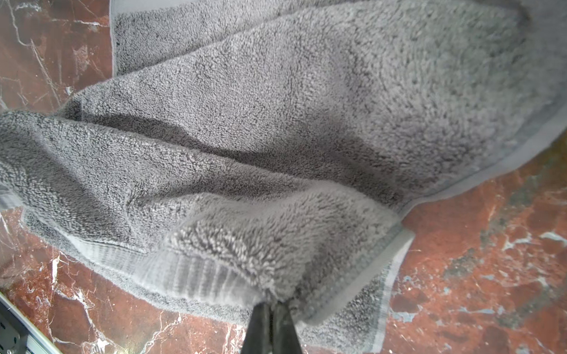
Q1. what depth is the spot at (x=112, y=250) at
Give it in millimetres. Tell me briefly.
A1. From the viewpoint of this photo, the spot at (x=112, y=250) is 172 mm away.

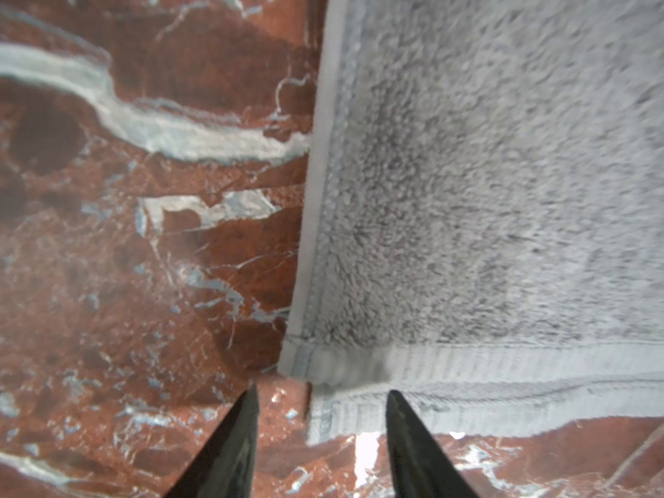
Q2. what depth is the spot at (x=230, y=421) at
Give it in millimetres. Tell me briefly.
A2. From the viewpoint of this photo, the spot at (x=230, y=421) is 77 mm away.

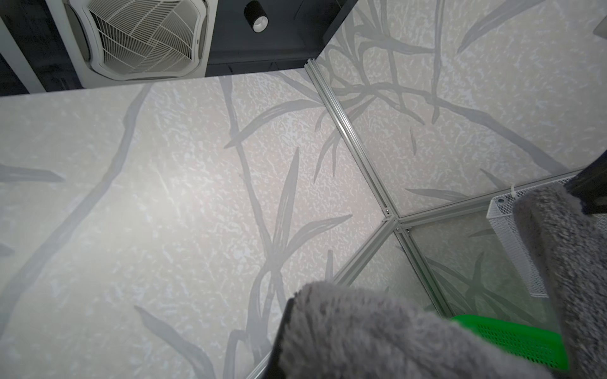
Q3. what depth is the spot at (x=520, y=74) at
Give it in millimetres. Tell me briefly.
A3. From the viewpoint of this photo, the spot at (x=520, y=74) is 420 mm away.

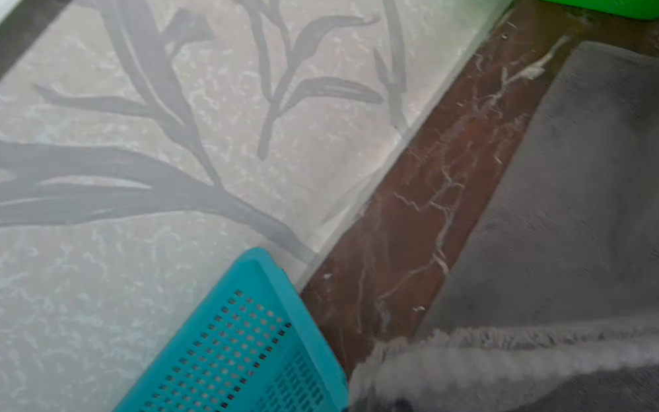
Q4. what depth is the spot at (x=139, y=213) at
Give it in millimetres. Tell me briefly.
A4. From the viewpoint of this photo, the spot at (x=139, y=213) is 488 mm away.

